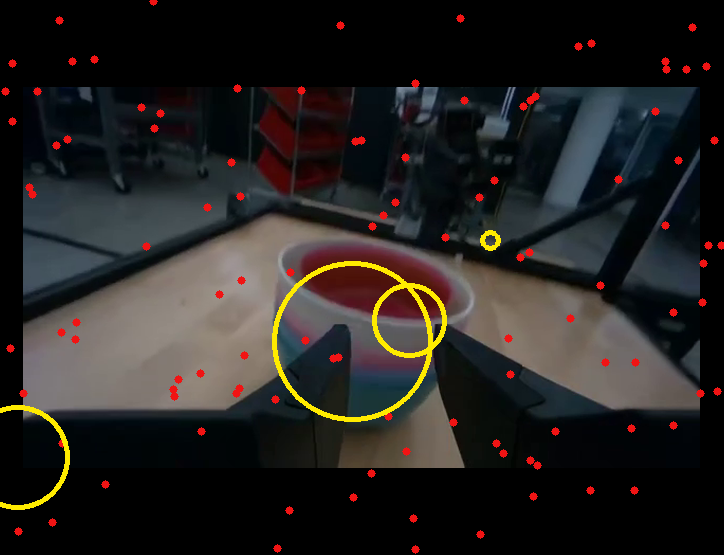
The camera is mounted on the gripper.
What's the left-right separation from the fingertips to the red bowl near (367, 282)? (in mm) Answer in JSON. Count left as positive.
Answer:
{"left_mm": 8}
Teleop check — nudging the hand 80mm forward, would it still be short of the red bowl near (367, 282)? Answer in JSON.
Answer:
{"answer": true}
